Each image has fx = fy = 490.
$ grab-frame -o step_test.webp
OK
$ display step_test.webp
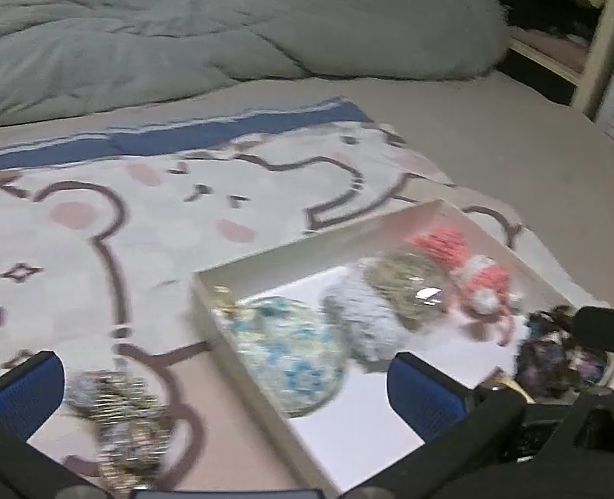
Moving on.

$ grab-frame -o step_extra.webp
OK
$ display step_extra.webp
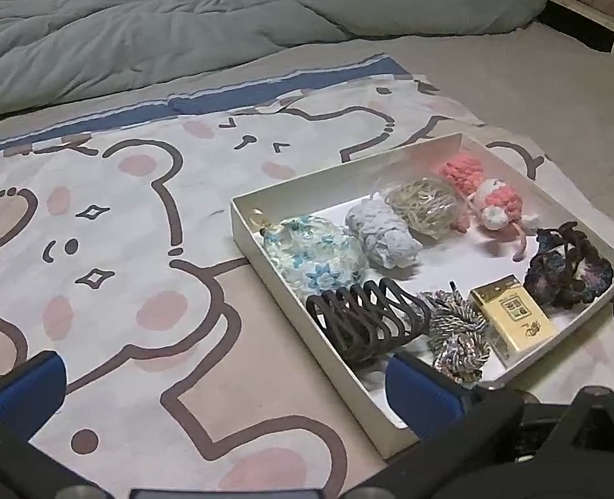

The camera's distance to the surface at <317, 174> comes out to 20 in.
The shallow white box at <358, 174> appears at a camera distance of 21 in.
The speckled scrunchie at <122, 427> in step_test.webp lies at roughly 11 in from the camera.
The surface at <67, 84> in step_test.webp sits 25 in from the camera.
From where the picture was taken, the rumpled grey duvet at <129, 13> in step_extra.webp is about 30 in away.
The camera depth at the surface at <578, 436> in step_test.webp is 3 in.
